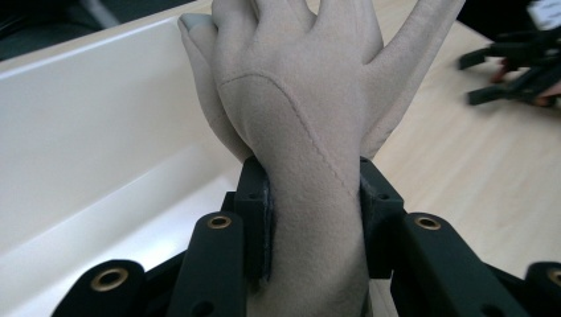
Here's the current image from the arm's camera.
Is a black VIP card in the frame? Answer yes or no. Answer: no
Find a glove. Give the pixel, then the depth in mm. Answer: (311,132), 89mm
